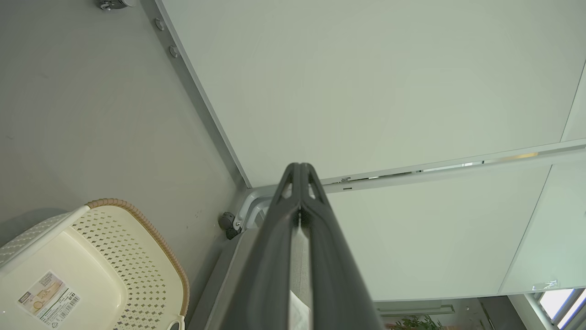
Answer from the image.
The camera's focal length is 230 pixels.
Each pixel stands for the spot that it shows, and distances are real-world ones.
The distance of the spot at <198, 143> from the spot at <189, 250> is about 36 centimeters.
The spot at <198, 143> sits 80 centimeters from the camera.
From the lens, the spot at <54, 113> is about 40 centimeters away.
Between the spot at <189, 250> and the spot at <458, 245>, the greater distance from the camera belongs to the spot at <458, 245>.
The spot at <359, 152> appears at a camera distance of 82 centimeters.
